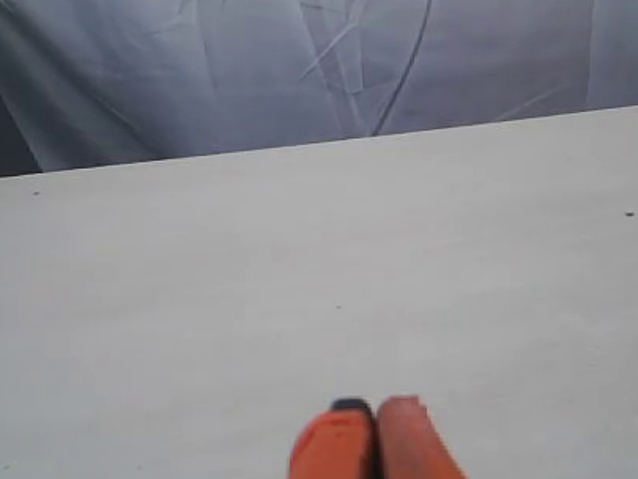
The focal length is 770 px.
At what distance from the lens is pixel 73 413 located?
40.8 centimetres

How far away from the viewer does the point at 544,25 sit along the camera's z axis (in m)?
0.78

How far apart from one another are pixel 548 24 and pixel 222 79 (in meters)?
0.34

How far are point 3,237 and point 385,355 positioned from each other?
0.31m

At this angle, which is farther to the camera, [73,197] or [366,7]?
[366,7]

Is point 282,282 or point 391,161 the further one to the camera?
point 391,161

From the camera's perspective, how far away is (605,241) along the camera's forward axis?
1.645 ft

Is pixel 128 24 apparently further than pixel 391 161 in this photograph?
Yes

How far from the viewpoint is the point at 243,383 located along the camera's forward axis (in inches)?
16.29

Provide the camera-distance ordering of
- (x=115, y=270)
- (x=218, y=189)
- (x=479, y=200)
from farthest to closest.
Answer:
(x=218, y=189) > (x=479, y=200) > (x=115, y=270)

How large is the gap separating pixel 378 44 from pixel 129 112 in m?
0.27

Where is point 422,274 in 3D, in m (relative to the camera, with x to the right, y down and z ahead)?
(0.066, 0.023, 0.488)

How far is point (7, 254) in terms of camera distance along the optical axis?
1.830 feet

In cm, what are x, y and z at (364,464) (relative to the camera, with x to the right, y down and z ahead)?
(0.6, 2.7, 9.4)

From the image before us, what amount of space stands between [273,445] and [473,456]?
9.5 cm

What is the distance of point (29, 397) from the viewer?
1.385 feet

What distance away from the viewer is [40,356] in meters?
0.45

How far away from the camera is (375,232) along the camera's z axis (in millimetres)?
541

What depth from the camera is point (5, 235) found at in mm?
584

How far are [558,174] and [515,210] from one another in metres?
0.07

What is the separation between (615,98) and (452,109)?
0.18 metres

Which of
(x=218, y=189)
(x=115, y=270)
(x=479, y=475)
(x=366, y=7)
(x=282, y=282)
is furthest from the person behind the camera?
(x=366, y=7)

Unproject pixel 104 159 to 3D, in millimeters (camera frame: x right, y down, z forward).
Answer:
(-236, -88, 880)
